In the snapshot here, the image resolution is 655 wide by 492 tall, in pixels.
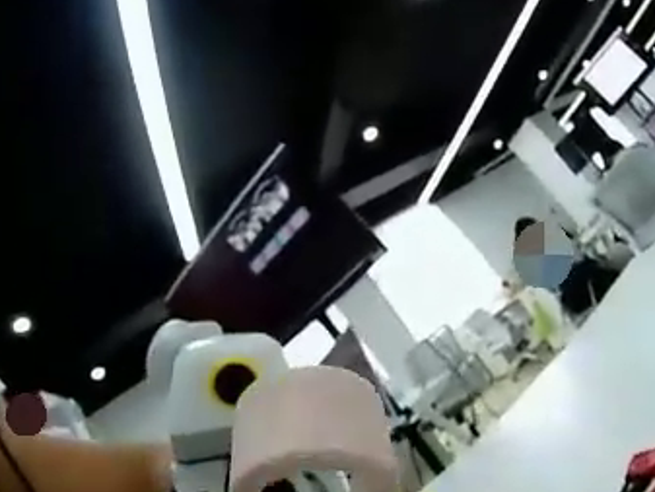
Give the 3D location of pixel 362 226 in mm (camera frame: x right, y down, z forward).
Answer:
(75, -42, 884)

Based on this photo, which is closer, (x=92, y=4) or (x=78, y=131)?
(x=92, y=4)

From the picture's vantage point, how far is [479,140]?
5.730 metres

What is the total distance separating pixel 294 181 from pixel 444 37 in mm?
3323

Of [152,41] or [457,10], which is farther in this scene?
[457,10]

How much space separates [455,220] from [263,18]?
4370 millimetres

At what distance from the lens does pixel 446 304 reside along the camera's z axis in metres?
5.254

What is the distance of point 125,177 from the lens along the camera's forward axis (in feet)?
8.734

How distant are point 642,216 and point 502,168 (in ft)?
17.029

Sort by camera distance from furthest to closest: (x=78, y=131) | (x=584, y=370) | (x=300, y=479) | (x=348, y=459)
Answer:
(x=78, y=131) → (x=584, y=370) → (x=300, y=479) → (x=348, y=459)

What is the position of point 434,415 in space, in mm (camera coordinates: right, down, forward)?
(614, 930, 2115)

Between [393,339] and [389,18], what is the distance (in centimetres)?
365.8

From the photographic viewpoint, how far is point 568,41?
180.23 inches

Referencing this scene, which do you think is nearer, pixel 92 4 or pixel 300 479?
pixel 300 479

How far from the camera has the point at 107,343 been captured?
377.9 centimetres

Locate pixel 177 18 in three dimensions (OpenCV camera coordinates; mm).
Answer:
(-820, -1352, 2007)

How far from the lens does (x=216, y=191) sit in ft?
11.261

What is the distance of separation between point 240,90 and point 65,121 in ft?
4.022

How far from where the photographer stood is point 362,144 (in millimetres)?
4237

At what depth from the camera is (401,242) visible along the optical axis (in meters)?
5.711

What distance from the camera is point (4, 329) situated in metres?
2.731

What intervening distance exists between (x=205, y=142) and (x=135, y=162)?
564 millimetres

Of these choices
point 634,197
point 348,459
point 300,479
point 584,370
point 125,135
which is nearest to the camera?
point 348,459
